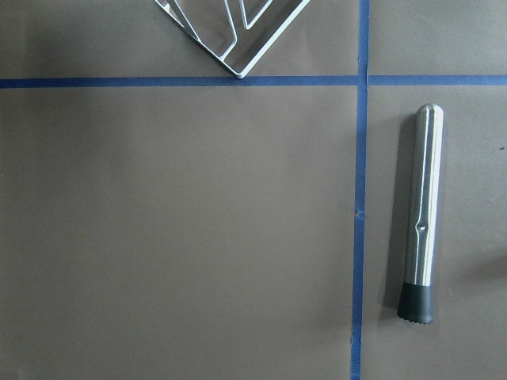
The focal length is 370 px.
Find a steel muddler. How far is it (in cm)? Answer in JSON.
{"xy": [420, 222], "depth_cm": 35.2}
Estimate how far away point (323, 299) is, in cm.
37.9
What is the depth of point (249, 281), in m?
0.385
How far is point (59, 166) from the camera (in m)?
0.398
